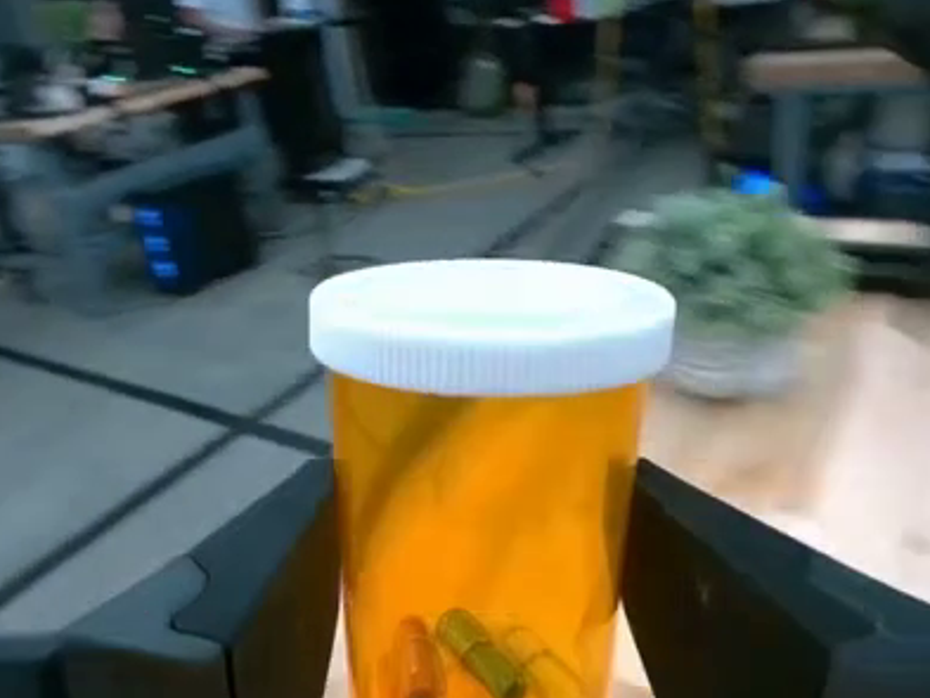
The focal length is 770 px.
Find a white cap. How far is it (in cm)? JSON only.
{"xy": [438, 327], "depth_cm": 8.1}
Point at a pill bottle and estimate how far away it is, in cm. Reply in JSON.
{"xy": [491, 356], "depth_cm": 7.9}
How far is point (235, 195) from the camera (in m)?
3.641
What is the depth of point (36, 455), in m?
2.492
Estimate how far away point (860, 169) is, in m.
2.542
